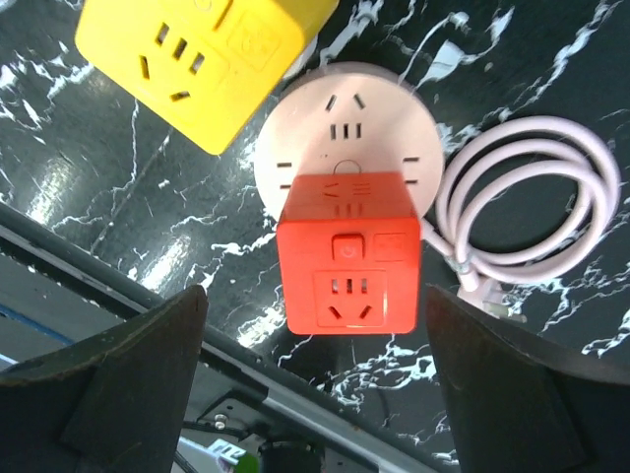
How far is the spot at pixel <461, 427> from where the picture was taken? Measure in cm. approximately 10.8 centimetres
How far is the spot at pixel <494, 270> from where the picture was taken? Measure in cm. approximately 25.4 centimetres
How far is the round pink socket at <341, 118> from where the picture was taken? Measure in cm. approximately 19.0 centimetres
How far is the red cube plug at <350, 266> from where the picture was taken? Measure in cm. approximately 15.9 centimetres
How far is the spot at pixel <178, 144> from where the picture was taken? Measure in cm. approximately 23.2 centimetres
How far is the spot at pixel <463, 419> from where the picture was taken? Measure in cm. approximately 10.6 centimetres
